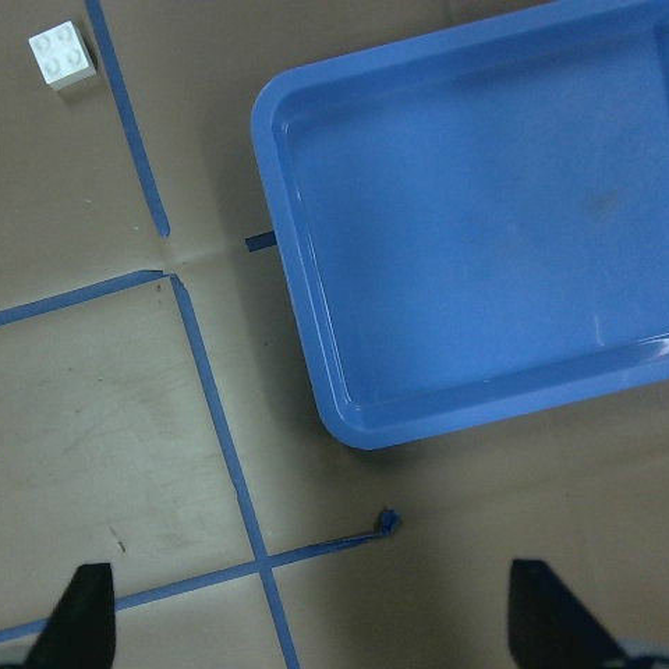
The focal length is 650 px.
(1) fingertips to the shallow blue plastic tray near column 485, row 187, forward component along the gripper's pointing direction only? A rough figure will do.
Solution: Along where the gripper points, the separation between its tips and the shallow blue plastic tray near column 485, row 187 is 321 millimetres.
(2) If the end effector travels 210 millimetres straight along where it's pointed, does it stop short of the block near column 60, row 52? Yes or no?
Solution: yes
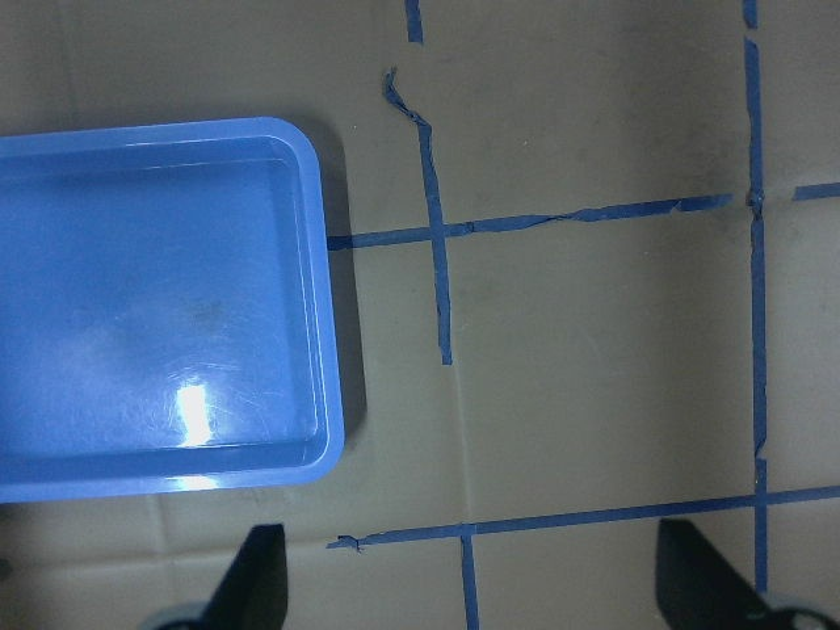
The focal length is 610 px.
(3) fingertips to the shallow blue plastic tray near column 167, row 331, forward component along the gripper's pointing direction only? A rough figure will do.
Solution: Along where the gripper points, the separation between its tips and the shallow blue plastic tray near column 167, row 331 is 310 millimetres.
